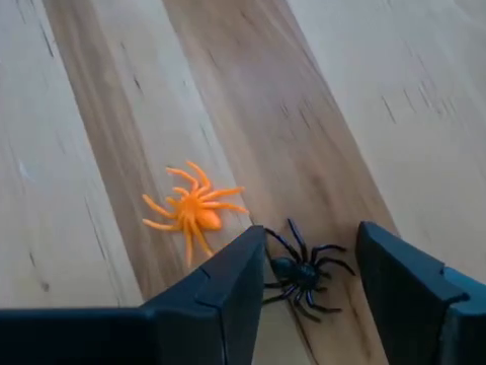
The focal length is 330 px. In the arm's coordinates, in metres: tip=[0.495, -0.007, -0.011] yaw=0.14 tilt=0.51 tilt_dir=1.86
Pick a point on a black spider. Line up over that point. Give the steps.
Black spider: pixel (304, 273)
Where the gripper would land: (317, 238)
Error right in the image: about -0.005 m
Error up in the image: about -0.010 m
Image right, in the arm's axes = (cos(yaw), sin(yaw)) = (cos(0.14), sin(0.14)) = (0.990, 0.140)
Image up, in the arm's axes = (-sin(yaw), cos(yaw)) = (-0.140, 0.990)
Move = error right * image right + error up * image up = -0.005 * (0.990, 0.140) + (-0.010) * (-0.140, 0.990) = (-0.004, -0.011) m
Goal = tip + move = (0.495, -0.007) + (-0.004, -0.011) = (0.491, -0.018) m
Length of the move = sqrt((-0.004)^2 + (-0.011)^2) = 0.012 m
Lined up to begin with (within 0.02 m)? 0.012 < 0.02, so yes
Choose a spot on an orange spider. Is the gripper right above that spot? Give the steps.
Orange spider: pixel (193, 211)
Where the gripper would land: (317, 238)
Error right in the image: about -0.040 m
Error up in the image: about 0.009 m
Image right, in the arm's axes = (cos(yaw), sin(yaw)) = (cos(0.14), sin(0.14)) = (0.990, 0.140)
Image up, in the arm's axes = (-sin(yaw), cos(yaw)) = (-0.140, 0.990)
Move = error right * image right + error up * image up = -0.040 * (0.990, 0.140) + 0.009 * (-0.140, 0.990) = (-0.041, 0.003) m
Goal = tip + move = (0.495, -0.007) + (-0.041, 0.003) = (0.454, -0.004) m
Length of the move = sqrt((-0.041)^2 + 0.003^2) = 0.041 m
Lined up (within 0.02 m)? 0.041 >= 0.02, so no
